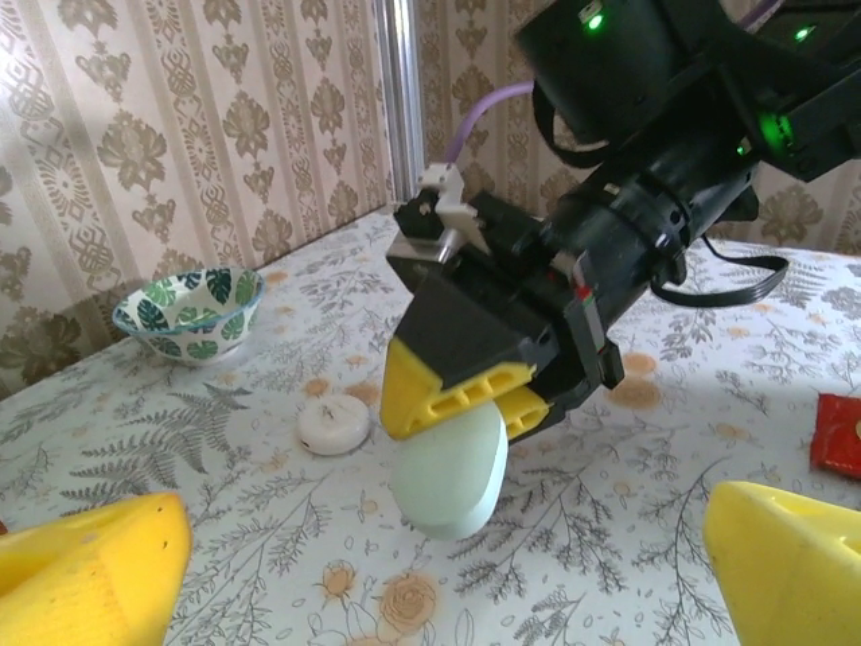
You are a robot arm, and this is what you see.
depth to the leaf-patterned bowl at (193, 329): 40.2 cm
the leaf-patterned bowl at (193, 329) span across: 11.4 cm
